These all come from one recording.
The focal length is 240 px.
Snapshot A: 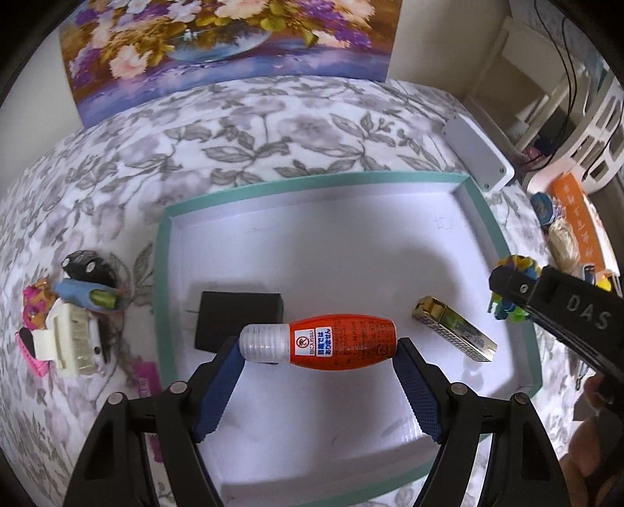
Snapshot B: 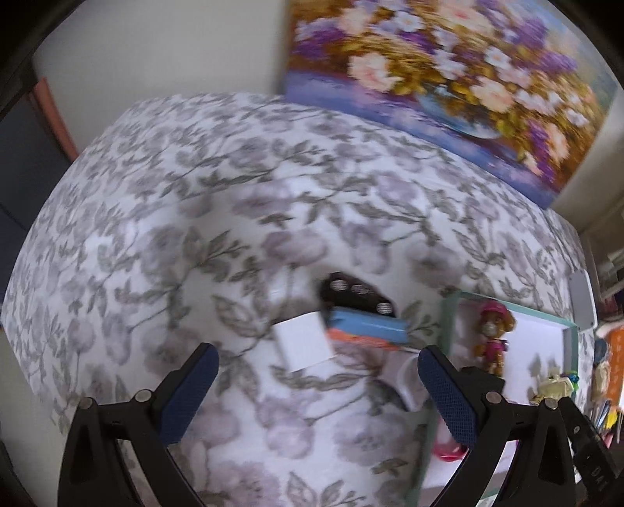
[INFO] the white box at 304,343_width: 4.1 cm
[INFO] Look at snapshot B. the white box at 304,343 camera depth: 18.9 cm
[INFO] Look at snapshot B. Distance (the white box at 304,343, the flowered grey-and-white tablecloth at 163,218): 22.6 cm
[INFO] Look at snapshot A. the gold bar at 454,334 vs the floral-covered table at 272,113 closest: The gold bar
